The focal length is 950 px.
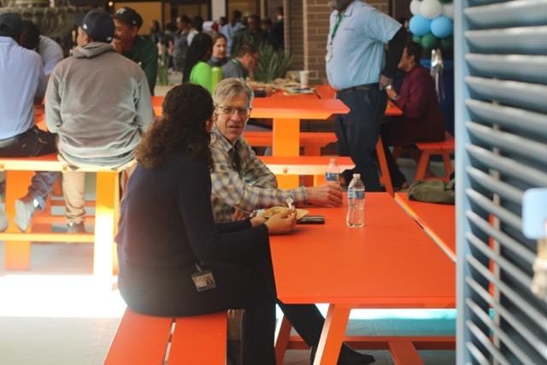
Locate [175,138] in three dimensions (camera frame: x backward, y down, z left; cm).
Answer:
(-327, -15, 34)

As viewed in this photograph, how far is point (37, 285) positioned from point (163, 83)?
1165 centimetres

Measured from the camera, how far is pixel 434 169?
931 cm

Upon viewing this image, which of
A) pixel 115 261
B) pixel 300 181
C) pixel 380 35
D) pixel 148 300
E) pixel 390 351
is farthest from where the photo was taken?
pixel 300 181

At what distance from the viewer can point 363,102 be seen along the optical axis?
6859mm

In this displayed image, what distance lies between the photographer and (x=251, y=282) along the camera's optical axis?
11.0 ft

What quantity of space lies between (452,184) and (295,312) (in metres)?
0.83

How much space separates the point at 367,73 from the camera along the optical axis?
684 cm

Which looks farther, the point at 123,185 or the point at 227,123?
the point at 123,185

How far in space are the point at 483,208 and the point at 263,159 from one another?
4.27 meters

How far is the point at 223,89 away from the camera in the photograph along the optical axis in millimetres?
4078

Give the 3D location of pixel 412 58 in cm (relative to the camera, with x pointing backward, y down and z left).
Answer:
(-808, -106, -118)

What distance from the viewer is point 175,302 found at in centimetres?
323

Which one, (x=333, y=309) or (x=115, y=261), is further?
(x=115, y=261)

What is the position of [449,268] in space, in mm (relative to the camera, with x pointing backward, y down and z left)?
(-2754, 251, -513)

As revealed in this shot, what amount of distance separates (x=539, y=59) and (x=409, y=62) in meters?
7.07

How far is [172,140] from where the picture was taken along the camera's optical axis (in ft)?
10.7

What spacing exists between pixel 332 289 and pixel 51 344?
87.0 inches

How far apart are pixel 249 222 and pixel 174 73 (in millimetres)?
21202

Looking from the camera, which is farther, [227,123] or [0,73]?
[0,73]

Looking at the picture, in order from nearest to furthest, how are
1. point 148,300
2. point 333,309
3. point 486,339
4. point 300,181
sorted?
point 486,339 < point 333,309 < point 148,300 < point 300,181

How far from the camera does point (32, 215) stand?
576 cm

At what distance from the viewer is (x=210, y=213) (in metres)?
3.19
